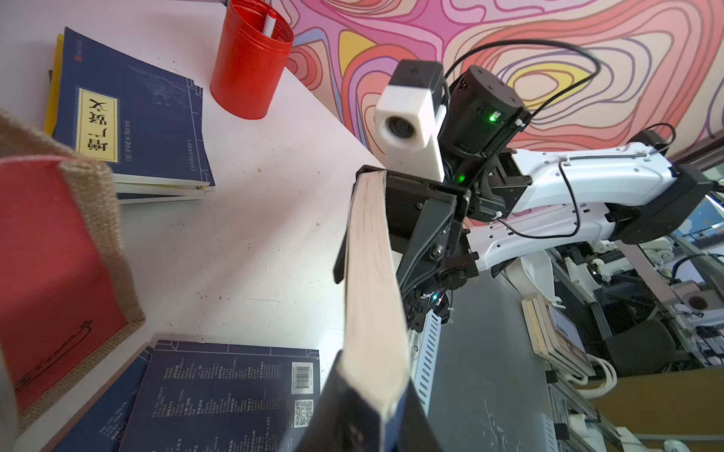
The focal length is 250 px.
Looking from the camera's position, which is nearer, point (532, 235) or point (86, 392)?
point (86, 392)

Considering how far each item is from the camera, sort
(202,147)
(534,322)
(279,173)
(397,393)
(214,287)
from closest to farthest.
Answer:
(397,393) < (214,287) < (202,147) < (279,173) < (534,322)

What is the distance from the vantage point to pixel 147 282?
0.283 meters

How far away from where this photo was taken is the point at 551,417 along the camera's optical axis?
59.0cm

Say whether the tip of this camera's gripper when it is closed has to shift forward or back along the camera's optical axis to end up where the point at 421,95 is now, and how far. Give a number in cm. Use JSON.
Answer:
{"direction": "forward", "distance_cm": 6.1}

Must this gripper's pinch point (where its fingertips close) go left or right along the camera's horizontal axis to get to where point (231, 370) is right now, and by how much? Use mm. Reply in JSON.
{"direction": "left", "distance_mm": 149}

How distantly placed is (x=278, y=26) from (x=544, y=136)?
605mm

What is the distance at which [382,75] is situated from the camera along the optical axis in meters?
0.648

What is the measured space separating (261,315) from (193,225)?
0.145 meters

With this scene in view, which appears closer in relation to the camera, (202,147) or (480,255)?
(202,147)

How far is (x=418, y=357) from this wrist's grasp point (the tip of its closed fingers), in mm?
407

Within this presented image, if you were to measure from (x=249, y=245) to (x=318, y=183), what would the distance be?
0.197 m

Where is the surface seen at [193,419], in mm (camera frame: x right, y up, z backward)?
(-168, -183, -251)

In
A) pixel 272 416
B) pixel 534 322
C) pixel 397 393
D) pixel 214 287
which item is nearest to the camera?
pixel 397 393

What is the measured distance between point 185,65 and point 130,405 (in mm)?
505

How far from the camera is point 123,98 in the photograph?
0.310 meters

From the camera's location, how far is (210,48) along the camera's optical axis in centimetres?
53.4

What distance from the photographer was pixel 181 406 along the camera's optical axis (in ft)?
0.820

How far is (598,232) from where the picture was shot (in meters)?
0.379

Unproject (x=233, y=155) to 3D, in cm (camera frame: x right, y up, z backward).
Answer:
(-22.1, 10.6, -43.1)

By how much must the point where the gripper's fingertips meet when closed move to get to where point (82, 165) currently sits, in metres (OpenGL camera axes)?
(-0.126, 0.074, -0.017)

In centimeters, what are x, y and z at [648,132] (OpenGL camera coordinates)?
(40.9, 12.0, -36.2)

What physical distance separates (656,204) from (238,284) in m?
0.555

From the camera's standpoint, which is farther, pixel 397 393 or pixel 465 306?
pixel 465 306

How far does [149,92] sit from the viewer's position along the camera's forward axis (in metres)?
0.335

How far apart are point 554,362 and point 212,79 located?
102.6 centimetres

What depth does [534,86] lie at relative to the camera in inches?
21.43
